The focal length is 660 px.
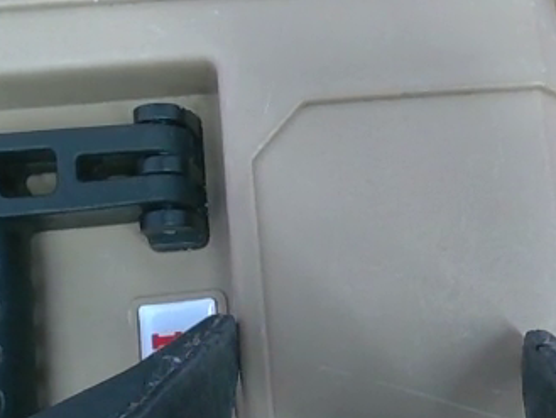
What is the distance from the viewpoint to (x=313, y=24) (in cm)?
16.7

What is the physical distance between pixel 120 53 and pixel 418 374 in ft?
0.339

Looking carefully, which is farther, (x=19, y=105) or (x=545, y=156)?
(x=19, y=105)

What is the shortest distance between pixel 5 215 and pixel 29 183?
15 mm

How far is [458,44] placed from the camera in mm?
164

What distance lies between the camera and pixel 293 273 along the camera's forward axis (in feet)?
0.503

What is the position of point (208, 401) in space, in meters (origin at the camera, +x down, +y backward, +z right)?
(0.036, -0.123, -0.013)

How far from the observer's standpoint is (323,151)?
16.0 cm

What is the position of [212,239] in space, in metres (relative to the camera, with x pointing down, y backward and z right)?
(0.008, -0.168, -0.016)

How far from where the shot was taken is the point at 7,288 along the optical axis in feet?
0.514

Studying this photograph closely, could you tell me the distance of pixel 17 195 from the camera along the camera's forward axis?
166 millimetres

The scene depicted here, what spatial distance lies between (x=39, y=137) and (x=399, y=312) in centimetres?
9.2

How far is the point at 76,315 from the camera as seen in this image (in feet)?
0.545

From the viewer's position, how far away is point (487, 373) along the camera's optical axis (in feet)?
0.478

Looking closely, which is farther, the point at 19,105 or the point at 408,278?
the point at 19,105

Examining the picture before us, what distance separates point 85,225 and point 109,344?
0.029m

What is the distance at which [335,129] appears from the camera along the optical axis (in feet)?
0.528

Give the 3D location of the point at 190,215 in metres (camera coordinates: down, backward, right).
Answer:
(0.002, -0.160, -0.020)

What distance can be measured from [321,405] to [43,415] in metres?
0.068

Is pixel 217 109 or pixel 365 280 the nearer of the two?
pixel 365 280

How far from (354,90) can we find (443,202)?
35mm
